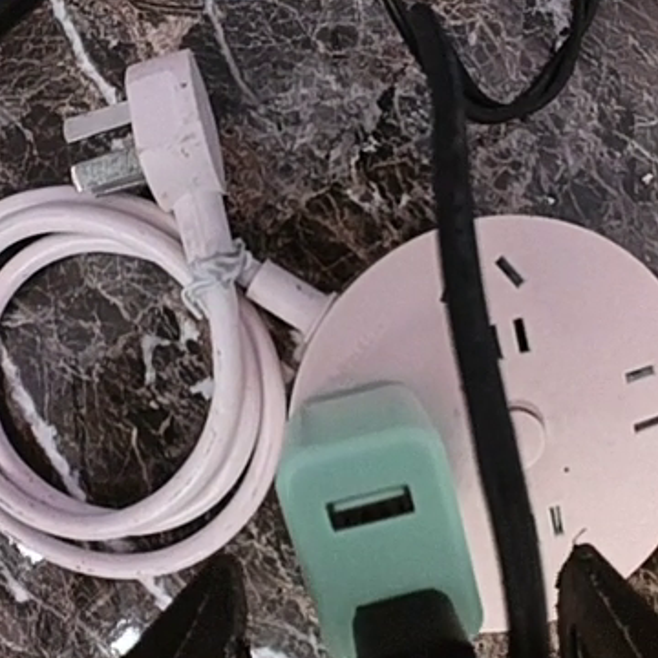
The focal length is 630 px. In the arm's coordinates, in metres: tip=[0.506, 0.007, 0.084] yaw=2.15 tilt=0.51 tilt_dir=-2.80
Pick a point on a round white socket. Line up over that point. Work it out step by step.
Round white socket: pixel (598, 355)
Spot straight below the gripper: (405, 581)
Error right in the image ≈ 0.050 m
Error up in the image ≈ 0.033 m
Image right, in the arm's axes = (cos(yaw), sin(yaw)) = (cos(2.15), sin(2.15)) = (-0.547, 0.837)
Image up, in the arm's axes = (-sin(yaw), cos(yaw)) = (-0.837, -0.547)
Move = error right * image right + error up * image up = 0.050 * (-0.547, 0.837) + 0.033 * (-0.837, -0.547) = (-0.055, 0.024) m
New position = tip + move = (0.506, 0.007) + (-0.055, 0.024) = (0.451, 0.031) m
Distance to move = sqrt((-0.055)^2 + 0.024^2) = 0.060 m
Lined up before the move (within 0.02 m)? 0.060 >= 0.02, so no
